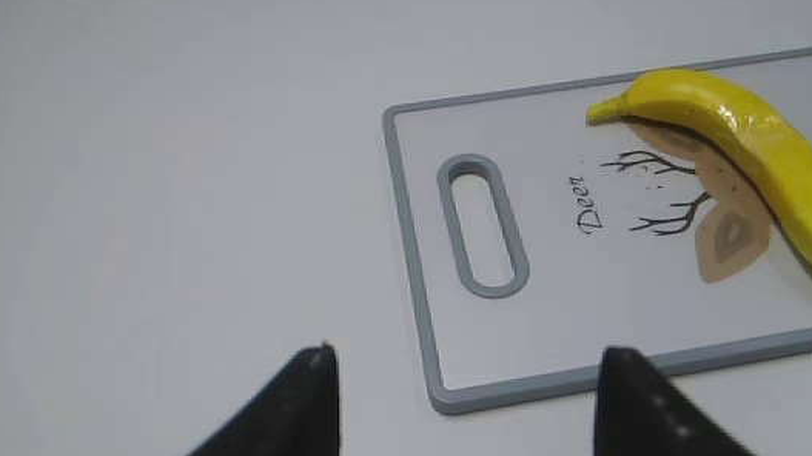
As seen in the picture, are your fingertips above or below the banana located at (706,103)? below
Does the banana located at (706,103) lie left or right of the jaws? right
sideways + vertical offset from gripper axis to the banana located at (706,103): 15.2 centimeters right; 3.3 centimeters down
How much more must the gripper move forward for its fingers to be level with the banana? 35.9 centimeters
